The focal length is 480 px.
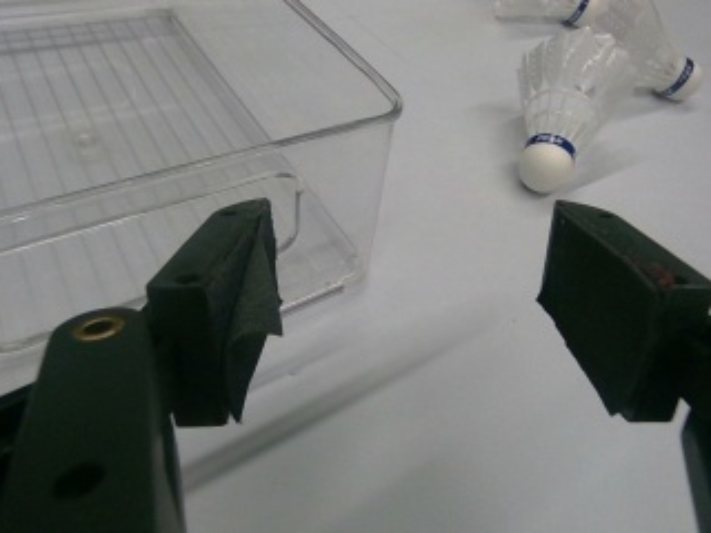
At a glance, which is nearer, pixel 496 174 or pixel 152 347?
pixel 152 347

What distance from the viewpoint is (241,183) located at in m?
0.13

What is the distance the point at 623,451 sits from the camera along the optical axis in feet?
0.53

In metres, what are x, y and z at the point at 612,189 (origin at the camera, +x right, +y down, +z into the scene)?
(0.139, -0.042, 0.252)

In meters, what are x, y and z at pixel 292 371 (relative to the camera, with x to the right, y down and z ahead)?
(-0.022, 0.037, 0.171)

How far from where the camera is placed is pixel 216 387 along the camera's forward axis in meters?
0.08

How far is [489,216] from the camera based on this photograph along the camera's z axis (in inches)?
9.05

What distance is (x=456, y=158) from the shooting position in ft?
0.84

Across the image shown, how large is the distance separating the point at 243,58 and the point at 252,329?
0.840 feet

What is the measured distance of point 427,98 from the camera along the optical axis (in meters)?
0.29

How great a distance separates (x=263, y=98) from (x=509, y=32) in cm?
21.4

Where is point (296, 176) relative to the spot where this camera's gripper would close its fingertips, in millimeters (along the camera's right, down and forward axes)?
(-28, -21, 29)

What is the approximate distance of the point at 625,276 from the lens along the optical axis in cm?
8.0

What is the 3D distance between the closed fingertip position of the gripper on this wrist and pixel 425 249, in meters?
0.11

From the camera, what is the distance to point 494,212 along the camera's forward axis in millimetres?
232

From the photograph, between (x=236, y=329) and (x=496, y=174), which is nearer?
(x=236, y=329)

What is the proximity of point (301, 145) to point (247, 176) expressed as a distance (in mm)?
16

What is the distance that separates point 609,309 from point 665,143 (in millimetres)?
264

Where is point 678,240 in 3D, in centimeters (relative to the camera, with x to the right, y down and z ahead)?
(16.2, -1.3, 23.0)

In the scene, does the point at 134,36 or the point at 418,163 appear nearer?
the point at 418,163

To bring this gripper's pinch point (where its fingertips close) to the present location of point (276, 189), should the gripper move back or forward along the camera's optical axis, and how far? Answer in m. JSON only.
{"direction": "forward", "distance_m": 0.030}

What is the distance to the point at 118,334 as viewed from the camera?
7.5 cm

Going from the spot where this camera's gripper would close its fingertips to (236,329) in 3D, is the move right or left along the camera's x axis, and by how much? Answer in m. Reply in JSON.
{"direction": "left", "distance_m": 0.033}

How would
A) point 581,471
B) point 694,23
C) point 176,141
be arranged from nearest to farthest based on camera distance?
1. point 581,471
2. point 176,141
3. point 694,23

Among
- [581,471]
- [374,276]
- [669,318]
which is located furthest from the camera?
[374,276]

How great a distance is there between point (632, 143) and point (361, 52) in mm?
182

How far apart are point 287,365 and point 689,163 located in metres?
0.27
